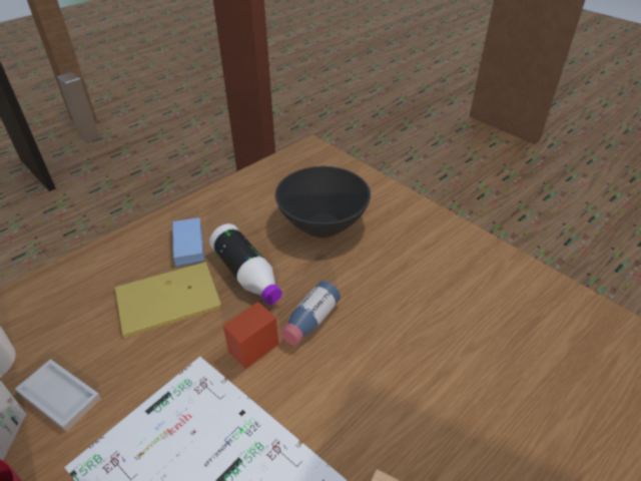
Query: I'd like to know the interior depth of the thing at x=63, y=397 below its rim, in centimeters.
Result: 0.8cm.
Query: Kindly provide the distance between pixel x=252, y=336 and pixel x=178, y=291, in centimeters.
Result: 19.2cm.
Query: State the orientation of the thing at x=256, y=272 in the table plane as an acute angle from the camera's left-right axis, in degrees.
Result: 55 deg.
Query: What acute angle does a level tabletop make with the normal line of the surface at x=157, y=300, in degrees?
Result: 90 deg.
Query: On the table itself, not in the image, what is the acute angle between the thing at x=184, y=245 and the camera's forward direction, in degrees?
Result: 13 deg.
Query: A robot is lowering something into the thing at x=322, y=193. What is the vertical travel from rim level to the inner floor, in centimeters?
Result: 7.3cm.
